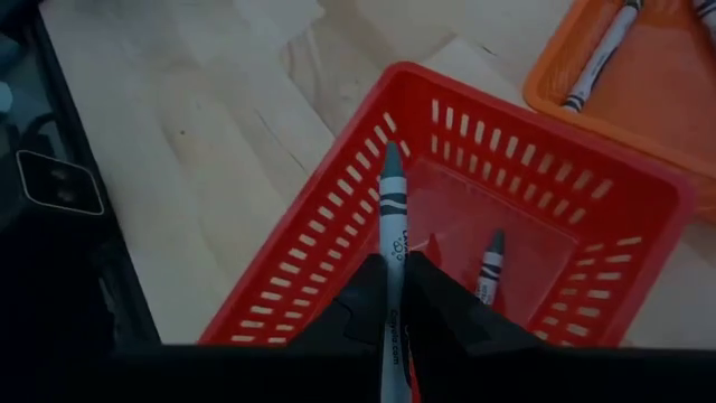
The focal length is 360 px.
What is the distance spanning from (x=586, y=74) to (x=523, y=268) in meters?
0.095

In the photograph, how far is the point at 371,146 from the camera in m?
0.160

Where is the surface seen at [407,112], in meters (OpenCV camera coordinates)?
(0.021, -0.041, 0.164)

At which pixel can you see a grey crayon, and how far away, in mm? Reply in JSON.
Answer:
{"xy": [391, 234], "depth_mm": 101}

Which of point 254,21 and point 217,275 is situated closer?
point 217,275

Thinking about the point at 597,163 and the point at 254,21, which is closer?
the point at 597,163

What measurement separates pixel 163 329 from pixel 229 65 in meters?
0.178

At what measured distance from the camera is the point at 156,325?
212 millimetres

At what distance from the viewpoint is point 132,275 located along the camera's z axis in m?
0.227

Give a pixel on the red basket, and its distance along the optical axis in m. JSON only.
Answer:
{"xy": [335, 234], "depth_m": 0.169}

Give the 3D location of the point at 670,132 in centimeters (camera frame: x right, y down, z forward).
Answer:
(13.8, -3.1, 16.2)

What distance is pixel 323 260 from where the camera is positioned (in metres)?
0.171

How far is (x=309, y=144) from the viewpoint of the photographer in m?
0.218

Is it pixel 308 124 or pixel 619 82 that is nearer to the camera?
pixel 619 82

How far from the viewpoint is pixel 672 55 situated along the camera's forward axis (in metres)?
0.171

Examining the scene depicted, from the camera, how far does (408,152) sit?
18.5 centimetres

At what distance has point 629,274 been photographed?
11.0 centimetres

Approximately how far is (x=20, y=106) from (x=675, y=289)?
18.47 inches

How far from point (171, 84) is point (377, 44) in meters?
0.157
